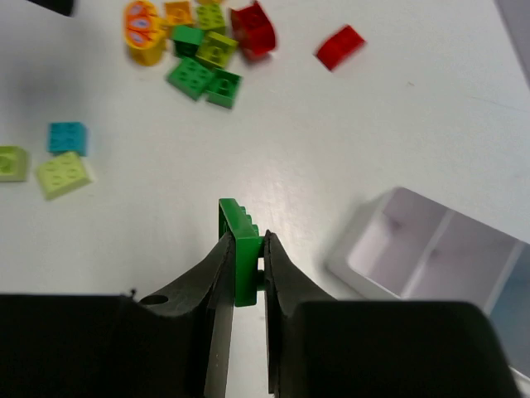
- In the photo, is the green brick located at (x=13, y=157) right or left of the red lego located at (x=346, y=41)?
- Left
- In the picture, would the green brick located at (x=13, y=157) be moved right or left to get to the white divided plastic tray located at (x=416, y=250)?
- Right
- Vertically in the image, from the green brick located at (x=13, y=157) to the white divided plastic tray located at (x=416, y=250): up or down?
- Down
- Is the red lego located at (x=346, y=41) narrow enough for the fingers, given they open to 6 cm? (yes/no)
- Yes
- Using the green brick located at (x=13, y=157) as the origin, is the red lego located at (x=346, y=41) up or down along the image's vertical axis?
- Up
